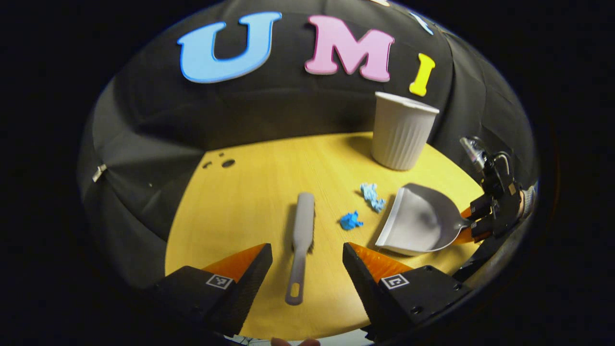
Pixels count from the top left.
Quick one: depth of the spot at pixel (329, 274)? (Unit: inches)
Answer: Depth: 8.7 inches.
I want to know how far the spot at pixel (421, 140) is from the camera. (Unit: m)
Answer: Close to 0.375 meters.
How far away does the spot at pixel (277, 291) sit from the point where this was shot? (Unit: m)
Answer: 0.192 meters, roughly.
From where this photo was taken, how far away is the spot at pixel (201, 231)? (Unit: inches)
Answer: Depth: 11.2 inches.
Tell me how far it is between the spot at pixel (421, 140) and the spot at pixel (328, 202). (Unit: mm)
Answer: It's about 368 millimeters.
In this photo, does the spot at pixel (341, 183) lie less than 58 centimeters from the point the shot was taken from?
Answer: Yes.
